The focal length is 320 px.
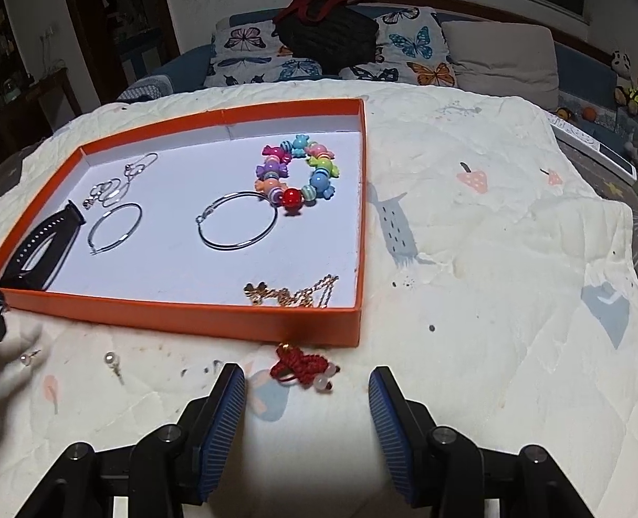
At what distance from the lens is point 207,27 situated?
1.225 metres

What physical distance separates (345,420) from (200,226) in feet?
0.400

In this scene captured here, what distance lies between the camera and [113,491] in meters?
0.054

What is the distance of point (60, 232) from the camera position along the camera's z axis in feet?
0.539

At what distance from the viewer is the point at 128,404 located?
10.3cm

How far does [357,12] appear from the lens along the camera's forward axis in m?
1.014

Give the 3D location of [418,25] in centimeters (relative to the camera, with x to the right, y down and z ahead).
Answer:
(40.5, -94.6, 100.7)

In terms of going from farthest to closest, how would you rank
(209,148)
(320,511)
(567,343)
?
(209,148)
(567,343)
(320,511)

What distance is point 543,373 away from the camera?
0.329 feet

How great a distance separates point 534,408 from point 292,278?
112mm

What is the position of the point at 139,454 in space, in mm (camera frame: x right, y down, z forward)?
(-43, 47, 59)

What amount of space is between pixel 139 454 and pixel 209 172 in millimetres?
178

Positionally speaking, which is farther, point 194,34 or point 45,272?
point 194,34

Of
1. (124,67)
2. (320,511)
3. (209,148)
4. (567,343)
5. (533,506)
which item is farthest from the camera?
(124,67)

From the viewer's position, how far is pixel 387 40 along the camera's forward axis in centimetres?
104.0

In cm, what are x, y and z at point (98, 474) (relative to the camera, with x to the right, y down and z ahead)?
(-5.7, 5.4, 5.5)

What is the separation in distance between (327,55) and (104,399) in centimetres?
131.2

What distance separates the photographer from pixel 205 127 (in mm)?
222

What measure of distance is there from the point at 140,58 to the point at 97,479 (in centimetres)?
292.8

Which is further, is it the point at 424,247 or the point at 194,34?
the point at 194,34

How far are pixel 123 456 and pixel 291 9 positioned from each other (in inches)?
57.77

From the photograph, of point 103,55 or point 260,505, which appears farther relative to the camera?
point 103,55

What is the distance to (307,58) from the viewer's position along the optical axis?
1130 millimetres
